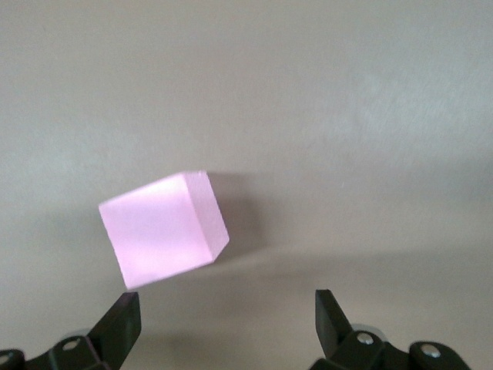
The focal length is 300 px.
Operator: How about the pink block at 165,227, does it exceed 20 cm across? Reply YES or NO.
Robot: NO
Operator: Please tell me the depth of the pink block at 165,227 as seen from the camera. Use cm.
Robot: about 18.3 cm
